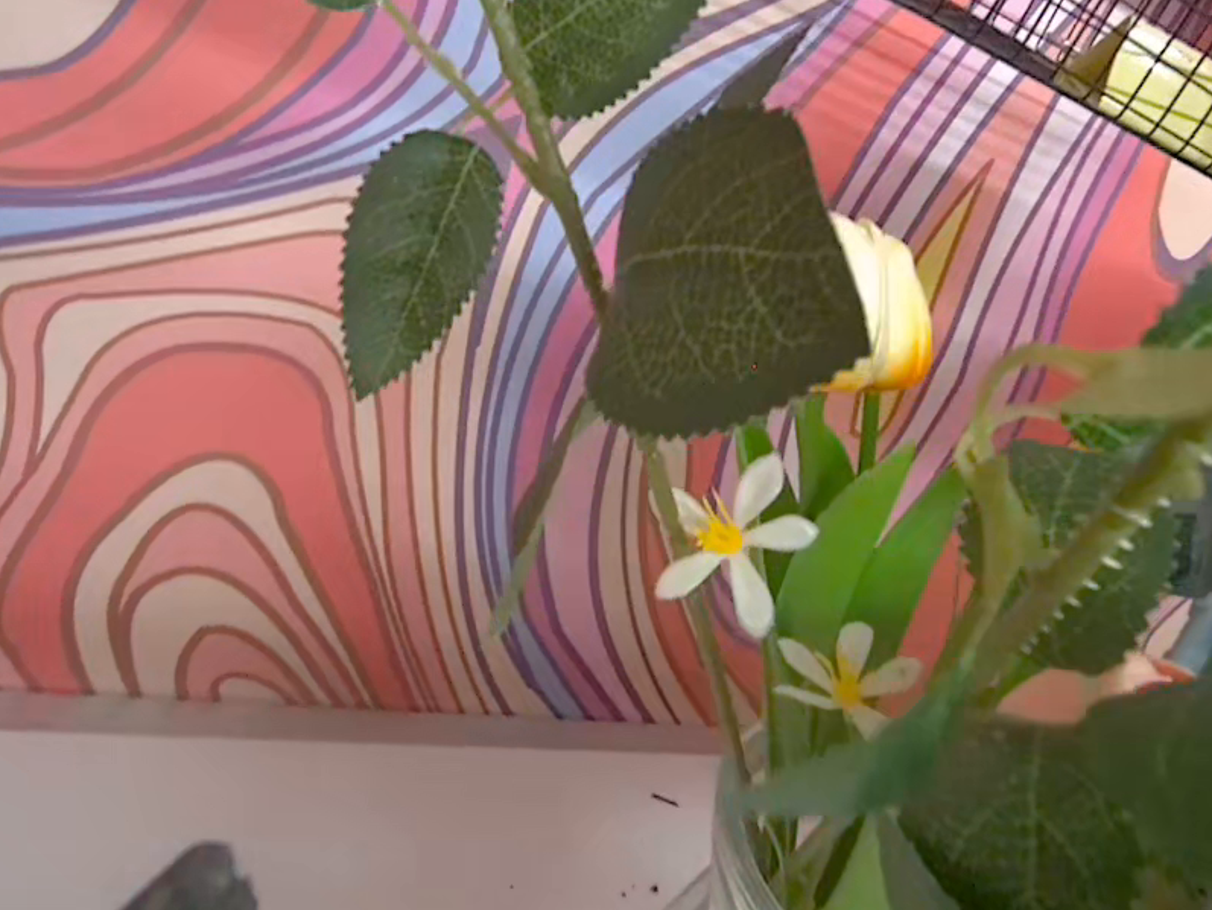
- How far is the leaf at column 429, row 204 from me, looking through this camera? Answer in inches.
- It's 7.6 in away.
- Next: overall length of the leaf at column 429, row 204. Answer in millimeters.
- It's about 49 mm long.
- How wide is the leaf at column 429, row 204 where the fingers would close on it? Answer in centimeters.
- My estimate is 2.5 cm.
